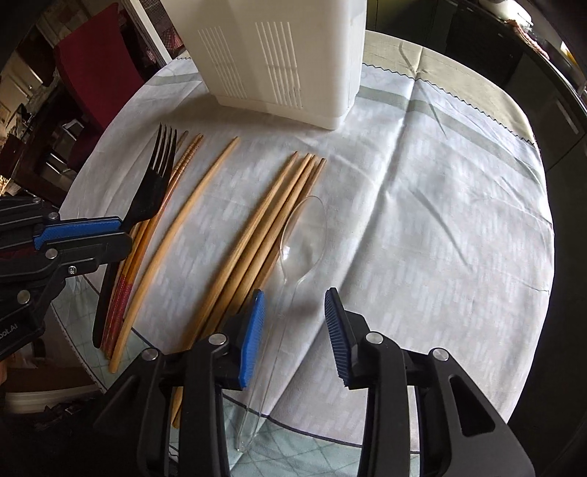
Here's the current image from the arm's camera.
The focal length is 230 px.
Input: How much more remote from the camera is the point at x=388, y=79 than the point at x=279, y=214?
A. 25.0 centimeters B. 3.1 centimeters C. 12.4 centimeters D. 6.2 centimeters
Output: B
Input: Work out how far the point at x=388, y=79 is from the point at x=279, y=214.
A. 19.8 centimeters B. 4.8 centimeters C. 9.8 centimeters D. 2.4 centimeters
Output: A
Input: Depth of the point at x=208, y=247 from the viewer?
A. 8.2 centimeters B. 2.3 centimeters C. 4.3 centimeters D. 15.4 centimeters
Output: D
Input: Estimate the camera's range to the point at x=272, y=185.
A. 15.8 centimeters B. 27.4 centimeters
Output: A
Input: Between the point at x=127, y=274 and the point at x=155, y=128, which is further from where the shot was taken?
A. the point at x=155, y=128 B. the point at x=127, y=274
Output: A
